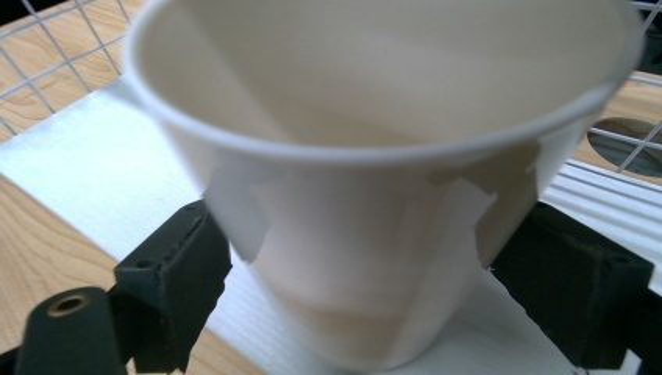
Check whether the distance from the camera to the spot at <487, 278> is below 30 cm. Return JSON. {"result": true}
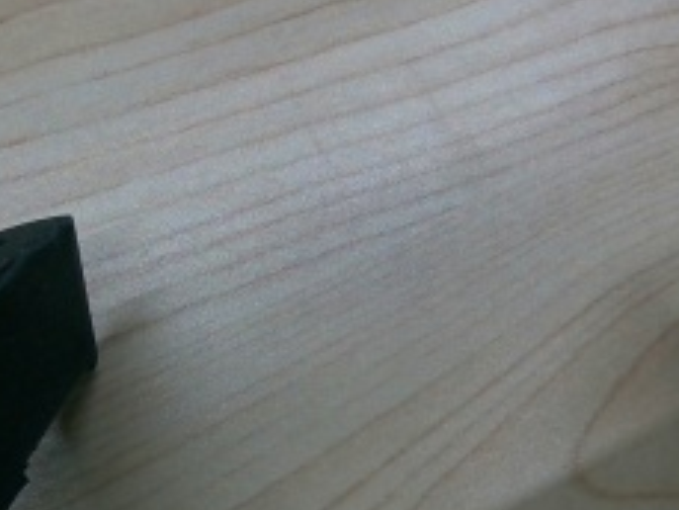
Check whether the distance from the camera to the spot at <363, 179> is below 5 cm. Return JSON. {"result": false}
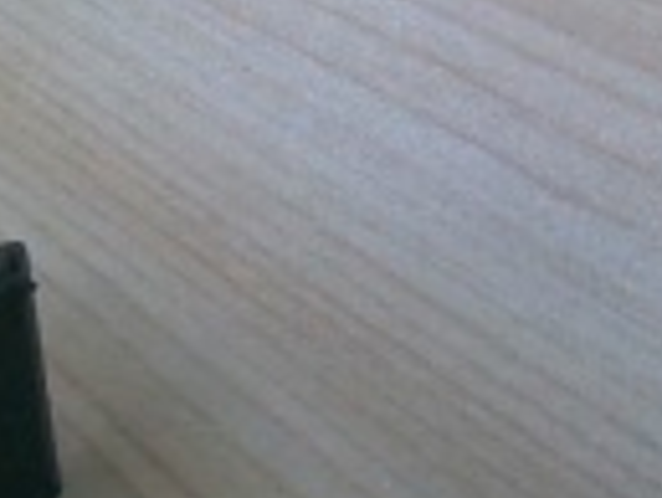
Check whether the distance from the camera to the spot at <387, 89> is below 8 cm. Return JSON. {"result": false}
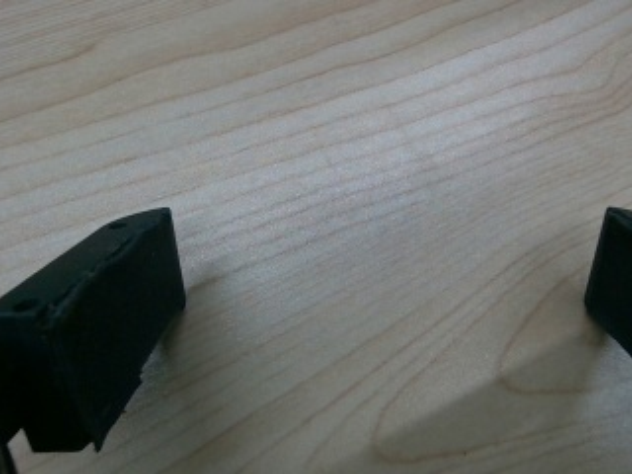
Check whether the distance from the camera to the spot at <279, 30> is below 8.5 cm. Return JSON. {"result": false}
